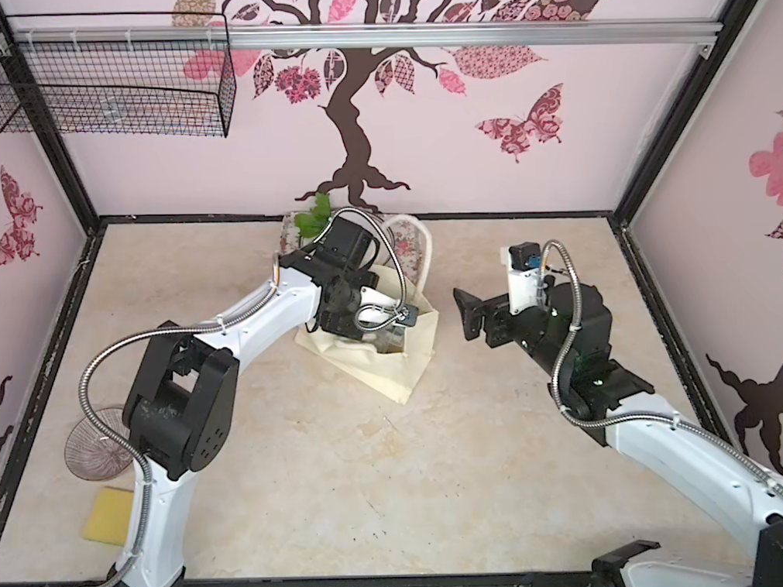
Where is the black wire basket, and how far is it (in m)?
(138, 73), 1.084 m
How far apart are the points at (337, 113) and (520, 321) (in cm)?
57.5
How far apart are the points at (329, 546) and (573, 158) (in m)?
0.902
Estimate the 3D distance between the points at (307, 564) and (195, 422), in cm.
39.4
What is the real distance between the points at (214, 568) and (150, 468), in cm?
31.9
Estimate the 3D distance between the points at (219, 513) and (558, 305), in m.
0.583
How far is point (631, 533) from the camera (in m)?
0.821
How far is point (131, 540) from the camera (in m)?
0.614
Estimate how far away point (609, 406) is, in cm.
59.4
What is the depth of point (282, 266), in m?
0.699
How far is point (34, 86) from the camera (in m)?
0.981
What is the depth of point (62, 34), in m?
0.926
